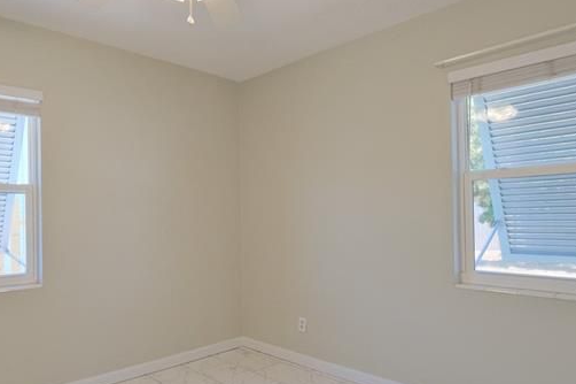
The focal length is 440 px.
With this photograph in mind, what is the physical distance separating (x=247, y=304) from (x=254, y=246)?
0.54 metres

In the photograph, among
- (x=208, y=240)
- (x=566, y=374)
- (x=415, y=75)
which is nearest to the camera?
(x=566, y=374)

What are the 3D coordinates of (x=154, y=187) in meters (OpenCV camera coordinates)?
(-1.09, -0.03, 3.37)

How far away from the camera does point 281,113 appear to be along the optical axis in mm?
3830

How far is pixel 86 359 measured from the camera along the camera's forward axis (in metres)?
2.82

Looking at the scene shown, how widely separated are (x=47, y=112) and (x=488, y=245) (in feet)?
9.46

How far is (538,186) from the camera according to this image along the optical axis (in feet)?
9.03

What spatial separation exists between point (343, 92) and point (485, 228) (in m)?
1.34

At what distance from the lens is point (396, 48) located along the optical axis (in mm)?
3191

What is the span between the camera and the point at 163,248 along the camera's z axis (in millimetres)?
3412

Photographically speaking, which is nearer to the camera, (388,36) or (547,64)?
(547,64)

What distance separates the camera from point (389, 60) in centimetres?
322

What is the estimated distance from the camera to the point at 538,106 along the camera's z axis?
2.75 meters

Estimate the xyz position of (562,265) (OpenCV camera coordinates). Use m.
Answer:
(1.41, 0.41, 2.66)

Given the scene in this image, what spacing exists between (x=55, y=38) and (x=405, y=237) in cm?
268

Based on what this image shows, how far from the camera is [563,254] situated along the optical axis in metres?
2.67

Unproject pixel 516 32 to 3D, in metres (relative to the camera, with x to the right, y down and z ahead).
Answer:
(1.19, -0.85, 2.77)

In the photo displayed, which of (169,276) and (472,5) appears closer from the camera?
(472,5)

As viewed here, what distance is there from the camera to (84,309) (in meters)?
2.84

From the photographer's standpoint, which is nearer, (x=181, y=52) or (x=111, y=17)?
(x=111, y=17)

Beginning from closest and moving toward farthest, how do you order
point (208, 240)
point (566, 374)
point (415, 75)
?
point (566, 374)
point (415, 75)
point (208, 240)

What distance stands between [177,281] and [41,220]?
1.23 m

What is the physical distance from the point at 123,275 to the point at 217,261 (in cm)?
96
